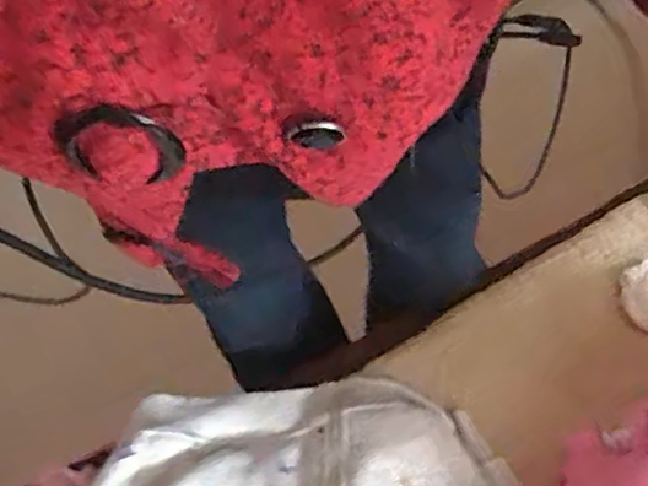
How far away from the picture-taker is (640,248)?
725 mm

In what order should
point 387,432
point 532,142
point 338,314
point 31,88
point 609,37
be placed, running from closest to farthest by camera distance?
1. point 31,88
2. point 609,37
3. point 387,432
4. point 532,142
5. point 338,314

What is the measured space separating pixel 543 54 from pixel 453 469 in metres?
0.390

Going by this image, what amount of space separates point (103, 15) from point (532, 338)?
1.839 ft

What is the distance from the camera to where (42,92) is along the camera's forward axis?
0.887 ft

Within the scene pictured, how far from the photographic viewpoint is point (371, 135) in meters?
0.296

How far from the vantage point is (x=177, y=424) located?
2.142 ft

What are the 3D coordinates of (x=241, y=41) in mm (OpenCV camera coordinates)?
(-29, -73, 256)

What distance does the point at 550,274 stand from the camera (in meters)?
0.725

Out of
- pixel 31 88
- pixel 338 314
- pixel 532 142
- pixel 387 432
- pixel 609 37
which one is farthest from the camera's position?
pixel 338 314

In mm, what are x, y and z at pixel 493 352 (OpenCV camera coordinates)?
(174, 111, 696)

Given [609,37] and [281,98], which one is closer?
[281,98]

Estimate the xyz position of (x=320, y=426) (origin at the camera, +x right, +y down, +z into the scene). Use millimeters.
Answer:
(0, 168, 652)

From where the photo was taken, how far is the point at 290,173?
0.315 meters

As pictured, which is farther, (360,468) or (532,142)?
(532,142)

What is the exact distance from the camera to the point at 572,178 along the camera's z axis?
665 mm

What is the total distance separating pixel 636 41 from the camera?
20.97 inches

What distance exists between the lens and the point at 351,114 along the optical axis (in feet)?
0.929

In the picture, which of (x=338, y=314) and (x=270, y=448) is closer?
(x=270, y=448)

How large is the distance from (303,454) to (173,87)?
439 millimetres

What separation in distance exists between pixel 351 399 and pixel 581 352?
0.225 meters

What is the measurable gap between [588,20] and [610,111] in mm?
82

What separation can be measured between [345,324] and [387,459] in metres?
0.393
